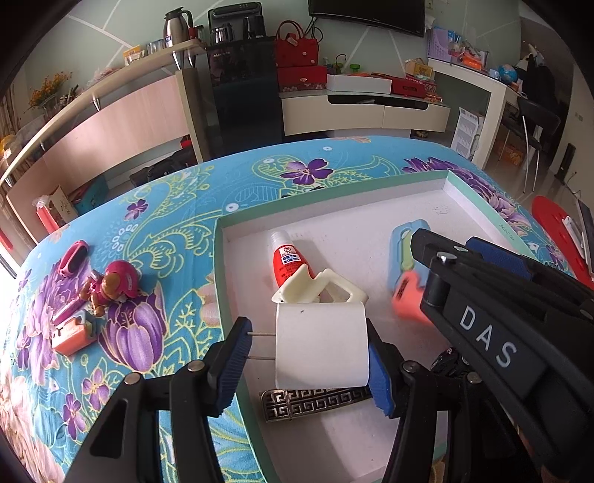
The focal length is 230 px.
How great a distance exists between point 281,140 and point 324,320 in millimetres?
1260

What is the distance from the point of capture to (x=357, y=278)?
18.3 centimetres

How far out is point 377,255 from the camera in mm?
196

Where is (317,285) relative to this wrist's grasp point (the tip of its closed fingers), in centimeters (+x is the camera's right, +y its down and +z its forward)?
(1.0, -2.1, 0.8)

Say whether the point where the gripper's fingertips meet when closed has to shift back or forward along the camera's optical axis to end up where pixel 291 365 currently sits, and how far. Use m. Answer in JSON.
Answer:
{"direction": "back", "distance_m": 0.037}

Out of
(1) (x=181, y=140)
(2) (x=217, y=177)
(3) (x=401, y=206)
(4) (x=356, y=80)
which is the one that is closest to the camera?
(3) (x=401, y=206)

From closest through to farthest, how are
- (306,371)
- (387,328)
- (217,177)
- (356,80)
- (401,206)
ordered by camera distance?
(306,371), (387,328), (401,206), (217,177), (356,80)

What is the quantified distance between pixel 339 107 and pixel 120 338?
1.383 m

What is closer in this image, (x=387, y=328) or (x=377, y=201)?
(x=387, y=328)

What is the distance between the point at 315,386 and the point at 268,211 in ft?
0.533

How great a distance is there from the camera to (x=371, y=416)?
117 mm

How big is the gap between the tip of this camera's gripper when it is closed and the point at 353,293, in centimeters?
3.8

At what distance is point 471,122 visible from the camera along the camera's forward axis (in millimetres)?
1030

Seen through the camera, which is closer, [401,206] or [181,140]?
[401,206]

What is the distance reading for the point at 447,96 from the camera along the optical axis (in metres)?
1.336

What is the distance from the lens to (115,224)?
247mm

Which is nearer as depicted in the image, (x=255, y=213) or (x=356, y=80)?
(x=255, y=213)

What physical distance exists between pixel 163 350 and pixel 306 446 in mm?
131

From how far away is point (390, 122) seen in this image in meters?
1.224

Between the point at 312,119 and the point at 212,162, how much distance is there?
1.037 metres

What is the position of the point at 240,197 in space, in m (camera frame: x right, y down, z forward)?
(-0.073, -0.077, 0.257)

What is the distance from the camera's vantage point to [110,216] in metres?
0.261

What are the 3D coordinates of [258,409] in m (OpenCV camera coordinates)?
(-0.027, 0.093, 0.121)

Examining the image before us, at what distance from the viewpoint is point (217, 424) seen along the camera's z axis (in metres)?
0.117

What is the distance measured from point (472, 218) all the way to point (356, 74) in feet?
4.478

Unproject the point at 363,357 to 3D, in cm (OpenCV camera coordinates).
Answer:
(2.7, 4.2, 9.2)

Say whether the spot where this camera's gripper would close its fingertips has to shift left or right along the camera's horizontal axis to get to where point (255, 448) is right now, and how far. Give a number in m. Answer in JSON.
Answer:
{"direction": "left", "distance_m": 0.024}
